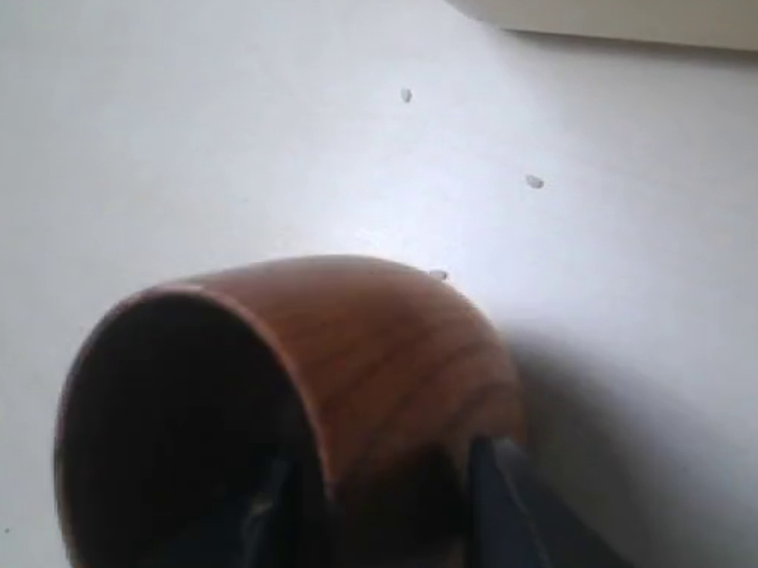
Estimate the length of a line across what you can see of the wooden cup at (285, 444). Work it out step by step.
Real size ≈ 6.2 cm
Edge pixels: (71, 369), (460, 506)
Size in the image = √((460 - 71)² + (506 - 369)²) = 412 px
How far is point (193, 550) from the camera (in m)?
0.08
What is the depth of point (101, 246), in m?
0.31
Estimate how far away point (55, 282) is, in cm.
32.6
